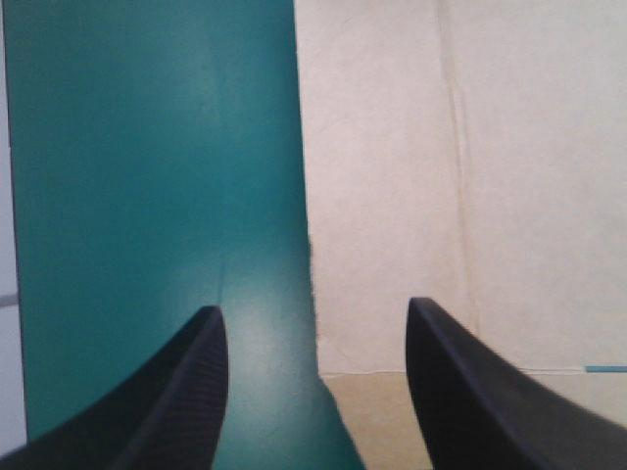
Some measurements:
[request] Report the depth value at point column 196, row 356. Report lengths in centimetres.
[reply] Around 9.4 centimetres.
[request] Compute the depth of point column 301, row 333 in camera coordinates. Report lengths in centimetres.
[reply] Around 33.4 centimetres.
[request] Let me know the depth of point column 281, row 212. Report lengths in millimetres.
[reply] Around 349 millimetres.
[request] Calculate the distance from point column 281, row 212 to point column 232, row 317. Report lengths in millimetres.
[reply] Around 83 millimetres.
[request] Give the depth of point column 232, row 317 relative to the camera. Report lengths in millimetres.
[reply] Around 349 millimetres.
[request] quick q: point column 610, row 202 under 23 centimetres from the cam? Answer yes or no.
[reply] No.
